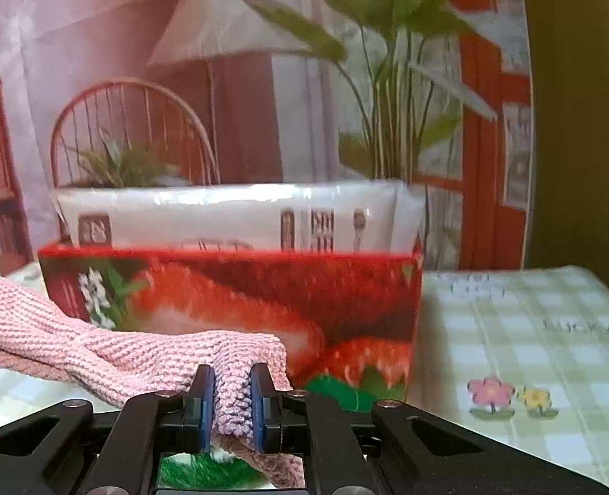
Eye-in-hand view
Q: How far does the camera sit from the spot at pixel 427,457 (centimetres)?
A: 6.6 centimetres.
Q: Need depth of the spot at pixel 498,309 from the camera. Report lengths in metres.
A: 0.440 metres.
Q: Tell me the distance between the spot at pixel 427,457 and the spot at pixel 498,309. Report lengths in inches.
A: 16.8 inches.
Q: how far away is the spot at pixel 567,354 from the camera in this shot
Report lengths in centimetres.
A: 34.0 centimetres.
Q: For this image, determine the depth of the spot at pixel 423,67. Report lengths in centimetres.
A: 54.3 centimetres.
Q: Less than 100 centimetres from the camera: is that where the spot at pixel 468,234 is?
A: Yes.
